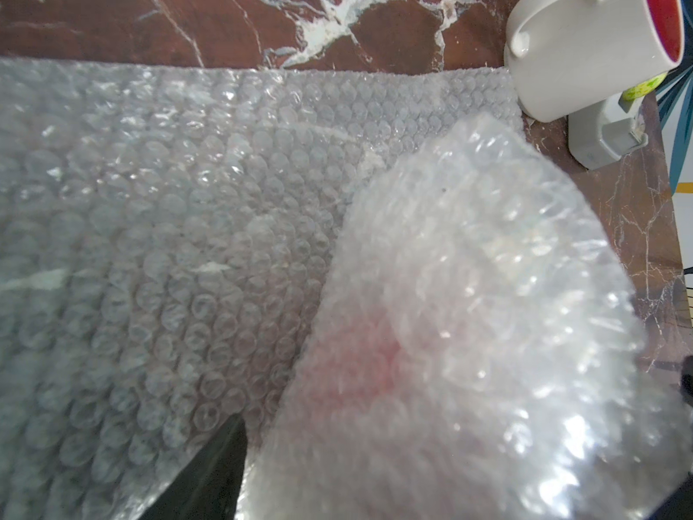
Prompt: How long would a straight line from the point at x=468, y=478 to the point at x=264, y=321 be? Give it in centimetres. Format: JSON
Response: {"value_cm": 9.0}

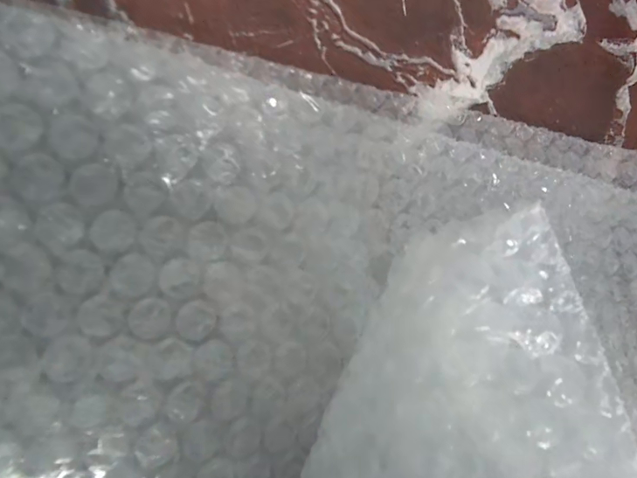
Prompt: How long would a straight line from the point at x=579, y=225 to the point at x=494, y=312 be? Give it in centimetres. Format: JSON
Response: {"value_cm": 12.5}

